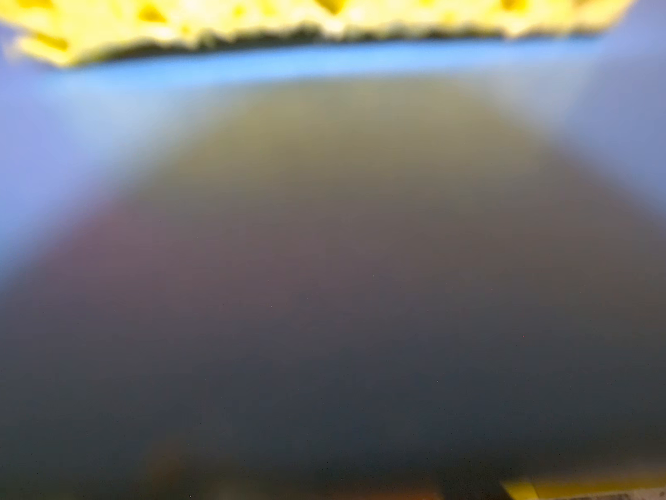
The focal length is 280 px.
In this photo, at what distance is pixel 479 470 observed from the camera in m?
0.057

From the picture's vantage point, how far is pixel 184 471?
2.22 inches

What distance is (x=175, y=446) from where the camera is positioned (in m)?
0.058

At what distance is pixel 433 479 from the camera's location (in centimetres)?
5.8

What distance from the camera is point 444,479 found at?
0.057m
